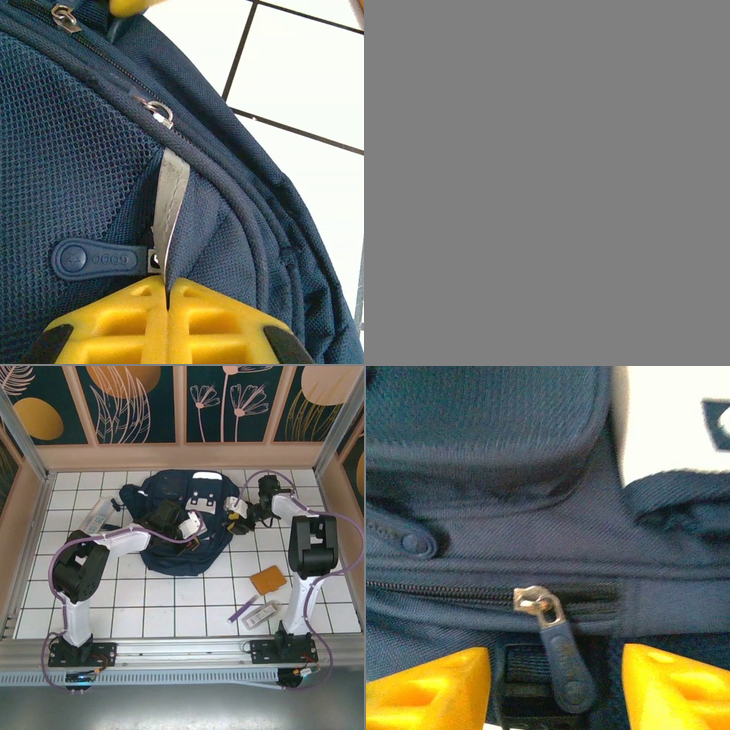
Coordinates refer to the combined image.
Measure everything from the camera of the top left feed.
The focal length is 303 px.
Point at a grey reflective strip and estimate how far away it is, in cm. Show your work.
Pixel: (169, 194)
Opposite edges: (158, 263), (178, 157)
Size in pixels = √((178 - 158)² + (263 - 157)²) = 108 px
True size ≈ 3.4 cm
Distance from the camera = focal length × true size / size in pixels = 303 × 3.4 / 108 = 9.5 cm
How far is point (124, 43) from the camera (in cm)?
14.5
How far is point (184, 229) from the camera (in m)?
0.09
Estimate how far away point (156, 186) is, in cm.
9.8
